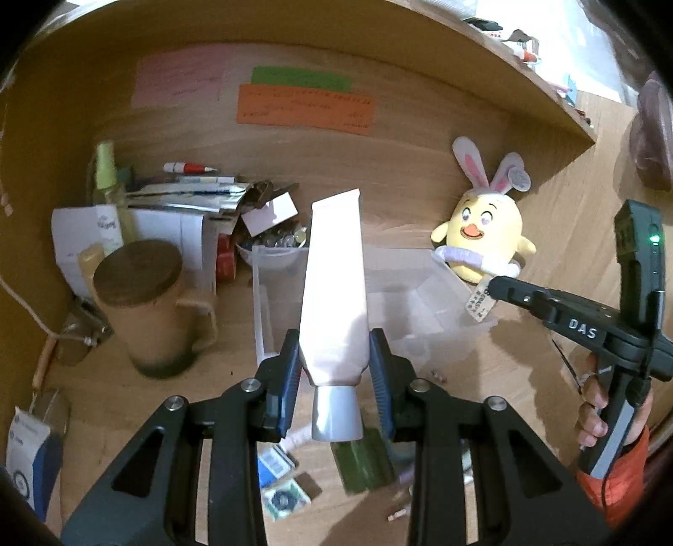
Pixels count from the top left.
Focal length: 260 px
> what is distance of the wooden lid located at (138, 271) to the camera
I need it in centimetres.
Along the camera's viewing axis, the wooden lid located at (138, 271) is 16.7 cm out.
> what is distance of the labelled stick located at (480, 300) to the camera
I need it in centimetres.
Along the camera's viewing axis, the labelled stick located at (480, 300) is 20.7 cm out.
> what is distance of the yellow plush chick located at (483, 239) to the camera
I need it in centimetres.
Along the camera's viewing axis, the yellow plush chick located at (483, 239) is 39.0 cm out.
> what is distance of the surface at (487, 163) to the camera
I need it in centimetres.
Along the camera's viewing axis, the surface at (487, 163) is 45.0 cm out.
> what is distance of the surface at (241, 301) to the camera
I need it in centimetres.
Along the camera's viewing axis, the surface at (241, 301) is 32.5 cm out.
> what is distance of the green bottle located at (361, 462) to the camera
I need it in centimetres.
Along the camera's viewing axis, the green bottle located at (361, 462) is 15.1 cm out.
